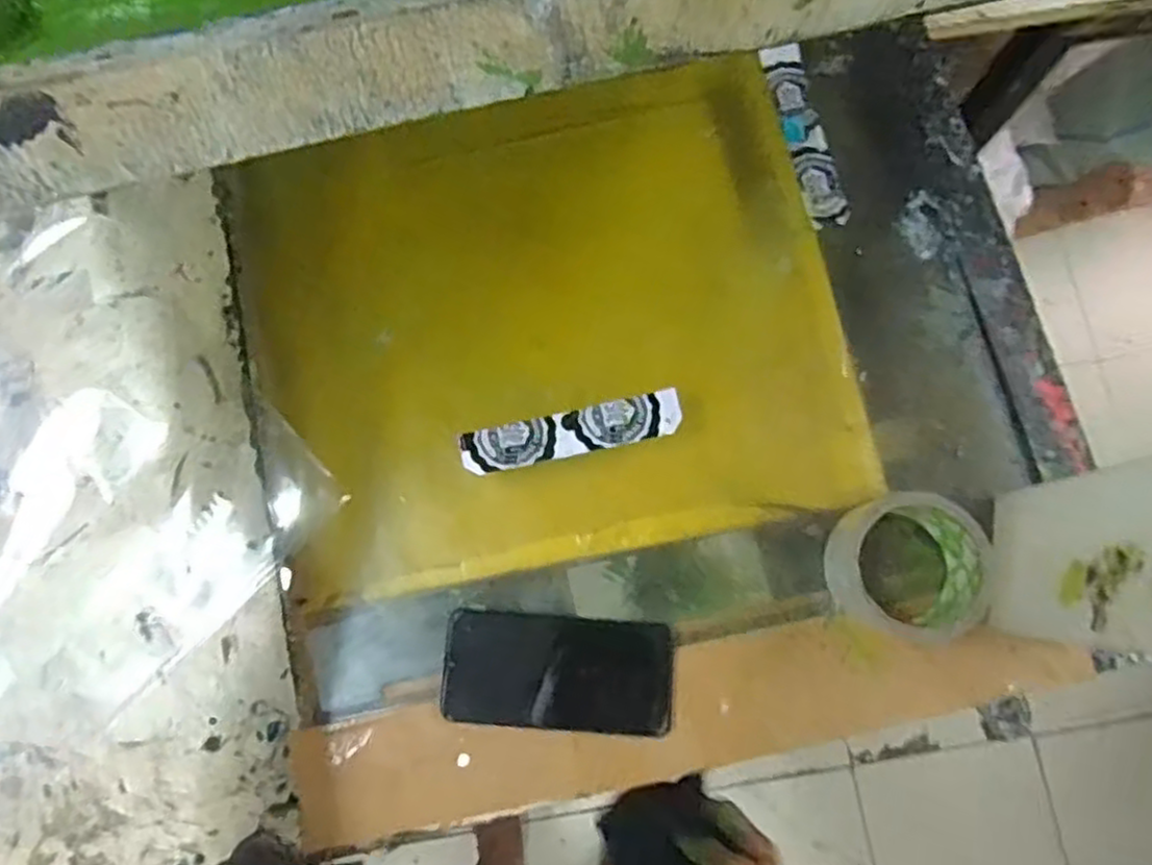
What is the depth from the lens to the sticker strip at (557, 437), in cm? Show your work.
Edges: (460, 458), (681, 409)
Physical size across the line of sight ≈ 16.4 cm
Size in the image = √((681 - 460)² + (458 - 409)²) = 226 px
Focal length ≈ 750 px
Depth = focal length × physical size / size in the image = 750 × 16.4 / 226 = 54.4 cm
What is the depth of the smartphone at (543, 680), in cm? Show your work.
Edges: (442, 666), (673, 683)
Physical size across the line of sight ≈ 15.8 cm
Size in the image = √((673 - 442)² + (683 - 666)²) = 232 px
Depth = focal length × physical size / size in the image = 750 × 15.8 / 232 = 51.1 cm
